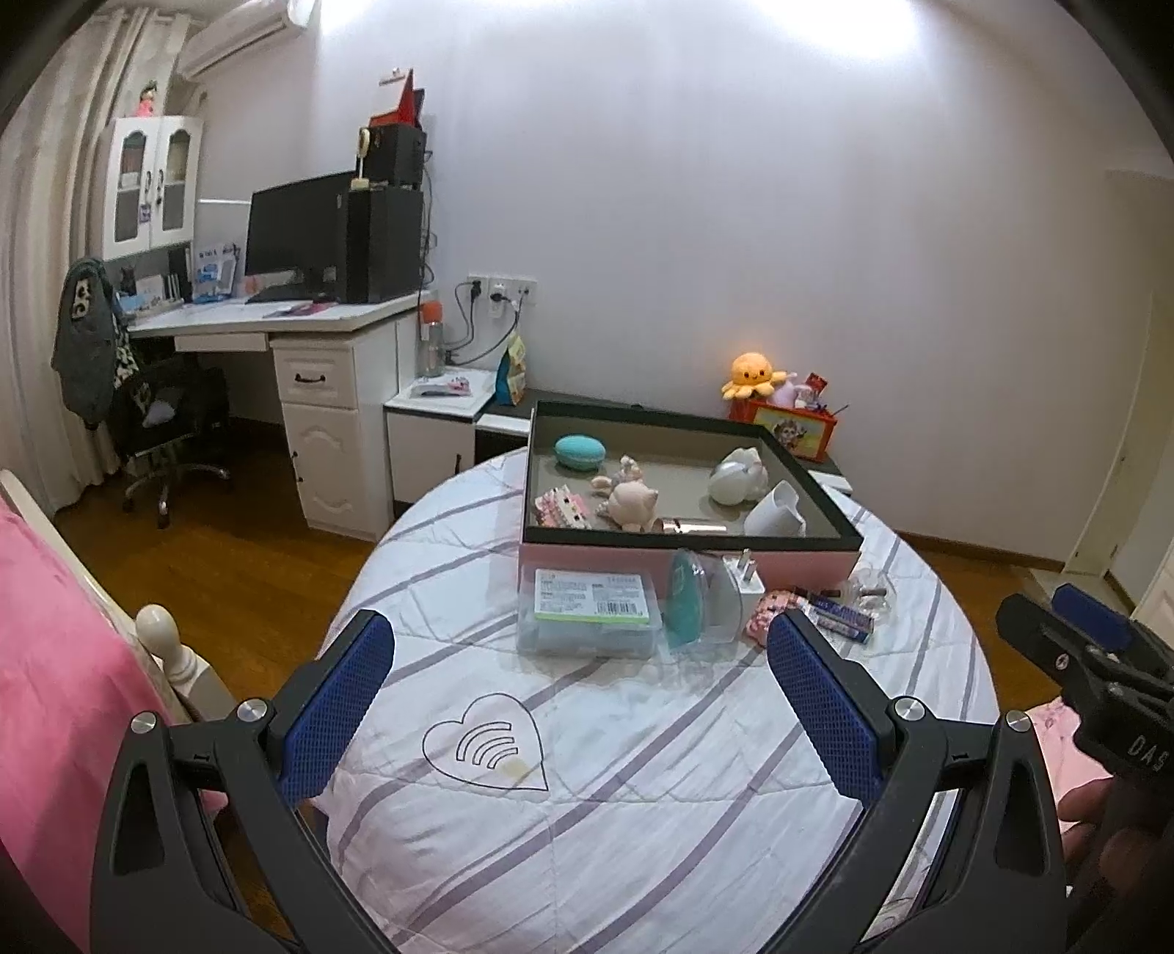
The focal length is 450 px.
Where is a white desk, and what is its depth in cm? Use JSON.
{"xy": [294, 323], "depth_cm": 100.0}
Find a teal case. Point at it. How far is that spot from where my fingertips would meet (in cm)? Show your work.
Where the fingertips would meet: pixel (574, 601), depth: about 13.1 cm
Teal case: pixel (580, 450), depth: about 45.3 cm
Forward = object depth - fingertip depth = 45.3 - 13.1 = 32.2 cm
Right of the fingertips: about 0.5 cm
Down from the fingertips: about -6.8 cm
Total distance = sqrt(forward^2 + right^2 + down^2) = sqrt(32.2^2 + 0.5^2 + (-6.8)^2) = 32.9 cm
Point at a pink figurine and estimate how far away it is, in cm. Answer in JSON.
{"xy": [633, 505], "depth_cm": 36.8}
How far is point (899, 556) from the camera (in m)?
0.391
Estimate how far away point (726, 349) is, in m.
1.423
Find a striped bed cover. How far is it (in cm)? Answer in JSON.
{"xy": [624, 771], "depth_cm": 20.0}
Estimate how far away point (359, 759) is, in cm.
18.3
